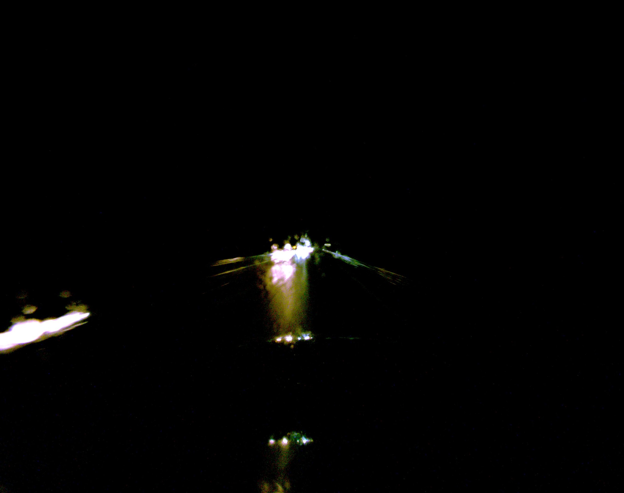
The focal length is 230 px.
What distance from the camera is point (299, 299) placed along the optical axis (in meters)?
7.03

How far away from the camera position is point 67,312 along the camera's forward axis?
2.67 metres

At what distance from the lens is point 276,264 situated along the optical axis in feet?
78.8

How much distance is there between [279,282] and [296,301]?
3766mm

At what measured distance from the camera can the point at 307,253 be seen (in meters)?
53.2

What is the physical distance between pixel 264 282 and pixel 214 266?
4.44 m

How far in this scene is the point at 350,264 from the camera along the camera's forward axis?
17.9 metres

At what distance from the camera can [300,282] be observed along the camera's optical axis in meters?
10.2

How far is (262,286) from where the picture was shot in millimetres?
9261

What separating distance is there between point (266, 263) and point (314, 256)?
5617 cm

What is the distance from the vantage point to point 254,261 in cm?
2434

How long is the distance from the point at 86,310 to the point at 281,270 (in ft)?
70.0

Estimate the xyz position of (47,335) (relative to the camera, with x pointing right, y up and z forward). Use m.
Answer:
(-2.86, -0.95, 2.49)

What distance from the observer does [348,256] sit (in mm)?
30466

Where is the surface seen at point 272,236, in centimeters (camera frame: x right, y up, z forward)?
(-685, 126, 3638)

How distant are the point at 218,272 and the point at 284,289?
3.17 metres

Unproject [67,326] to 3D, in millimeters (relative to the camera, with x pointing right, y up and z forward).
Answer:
(-2837, -913, 2663)
